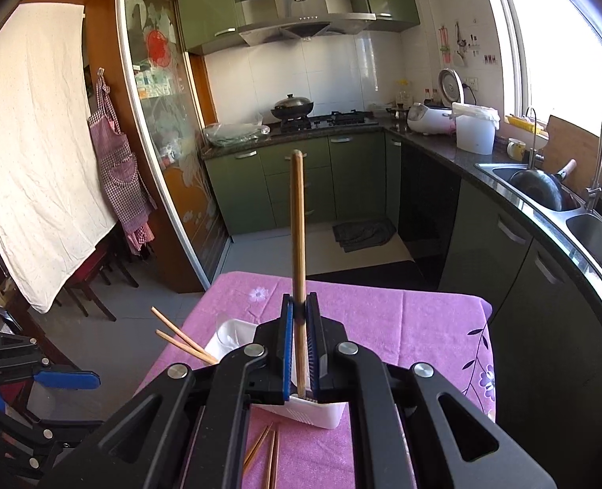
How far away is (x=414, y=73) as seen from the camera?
148.7cm

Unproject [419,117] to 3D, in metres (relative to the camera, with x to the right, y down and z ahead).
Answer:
(0.650, -0.694, 1.090)

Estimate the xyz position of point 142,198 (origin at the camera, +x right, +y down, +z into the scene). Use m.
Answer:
(-0.847, -0.249, 1.096)

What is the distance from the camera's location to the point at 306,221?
1.90m

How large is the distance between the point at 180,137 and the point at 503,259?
1.73 m

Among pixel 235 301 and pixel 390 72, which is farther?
pixel 390 72

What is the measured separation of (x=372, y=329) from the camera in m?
0.39

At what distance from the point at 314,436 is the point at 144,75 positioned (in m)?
1.55

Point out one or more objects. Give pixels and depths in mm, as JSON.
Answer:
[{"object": "wooden chopstick", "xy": [298, 228], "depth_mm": 111}, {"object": "caddy", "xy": [317, 414], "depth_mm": 194}]

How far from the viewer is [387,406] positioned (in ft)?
0.17

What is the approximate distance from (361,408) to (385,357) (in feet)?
1.10

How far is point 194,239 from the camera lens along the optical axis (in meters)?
1.40

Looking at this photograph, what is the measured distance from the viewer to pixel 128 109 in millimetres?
825

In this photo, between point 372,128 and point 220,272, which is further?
point 220,272

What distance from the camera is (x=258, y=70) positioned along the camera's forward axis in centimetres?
163.1

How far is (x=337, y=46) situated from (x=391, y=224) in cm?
157.6

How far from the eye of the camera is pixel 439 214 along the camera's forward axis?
3.248ft

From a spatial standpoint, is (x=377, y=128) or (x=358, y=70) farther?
(x=358, y=70)
